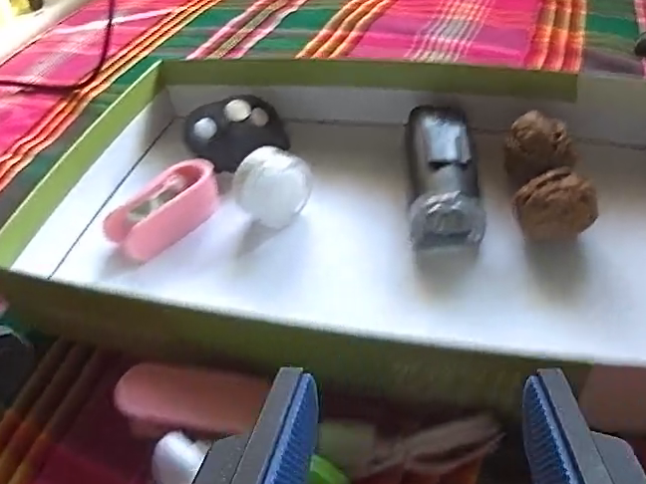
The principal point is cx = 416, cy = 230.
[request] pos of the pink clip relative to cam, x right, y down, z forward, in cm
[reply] (-8.9, -1.4, 22.6)
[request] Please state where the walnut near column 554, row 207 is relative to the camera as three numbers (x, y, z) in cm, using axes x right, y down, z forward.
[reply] (4.9, -0.8, 20.9)
